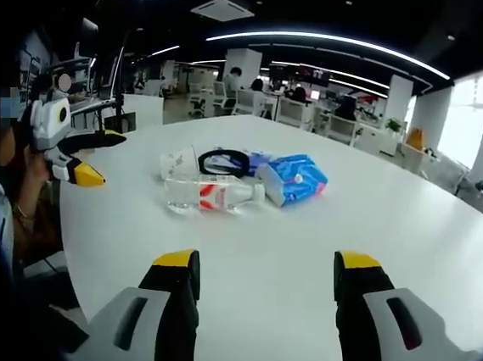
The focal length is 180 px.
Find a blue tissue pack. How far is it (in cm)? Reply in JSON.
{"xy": [293, 179], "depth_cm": 36.6}
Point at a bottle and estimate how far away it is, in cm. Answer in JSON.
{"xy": [206, 191], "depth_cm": 29.2}
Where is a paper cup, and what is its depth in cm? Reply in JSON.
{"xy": [180, 163], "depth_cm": 35.2}
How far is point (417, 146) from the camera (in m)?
2.38
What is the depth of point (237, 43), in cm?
470.2
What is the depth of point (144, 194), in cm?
31.3
